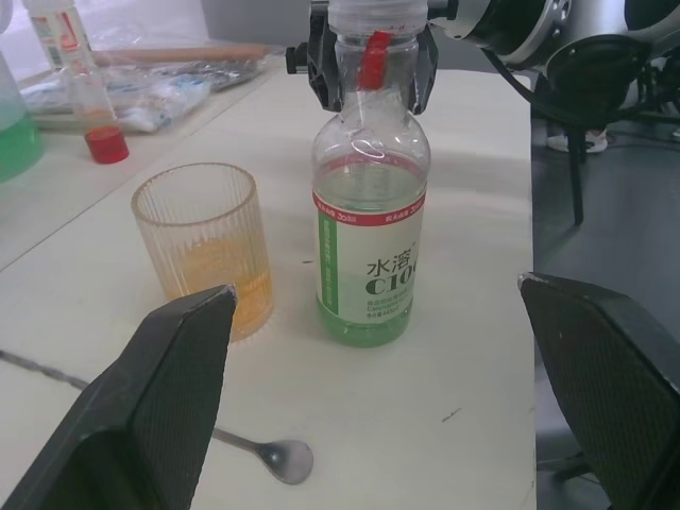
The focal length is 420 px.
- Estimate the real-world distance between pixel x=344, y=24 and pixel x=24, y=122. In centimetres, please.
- 46.7 cm
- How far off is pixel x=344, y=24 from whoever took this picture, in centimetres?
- 15.6 cm
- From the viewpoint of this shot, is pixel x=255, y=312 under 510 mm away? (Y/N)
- Y
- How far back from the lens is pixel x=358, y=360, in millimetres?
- 251 mm
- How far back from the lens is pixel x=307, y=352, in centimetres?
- 25.7 cm
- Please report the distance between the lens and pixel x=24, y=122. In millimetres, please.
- 457 mm
